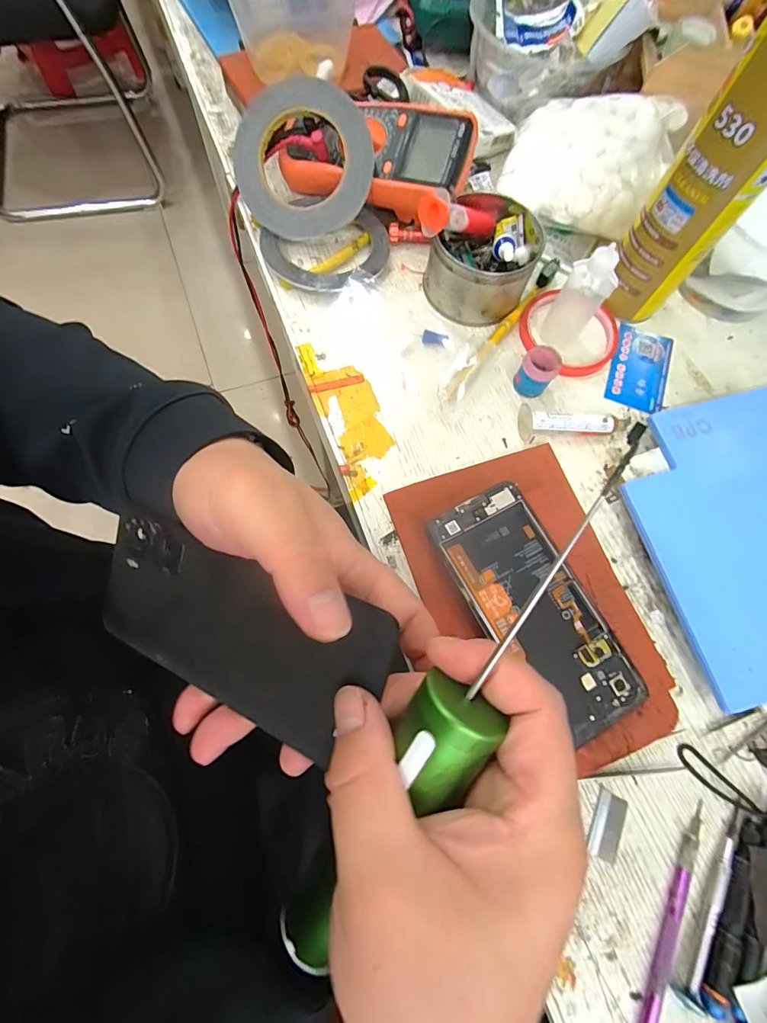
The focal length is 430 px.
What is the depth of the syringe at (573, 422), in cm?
36.0
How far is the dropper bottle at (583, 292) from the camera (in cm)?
36.1
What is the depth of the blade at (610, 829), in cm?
27.9
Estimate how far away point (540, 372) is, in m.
0.348
